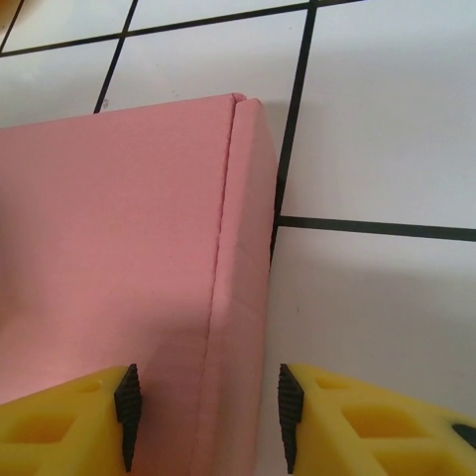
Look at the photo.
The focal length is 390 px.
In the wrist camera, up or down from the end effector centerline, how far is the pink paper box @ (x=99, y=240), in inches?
0.8 inches up
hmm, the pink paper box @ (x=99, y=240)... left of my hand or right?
left
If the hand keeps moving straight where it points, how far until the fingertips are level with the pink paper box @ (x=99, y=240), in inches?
1.6 inches
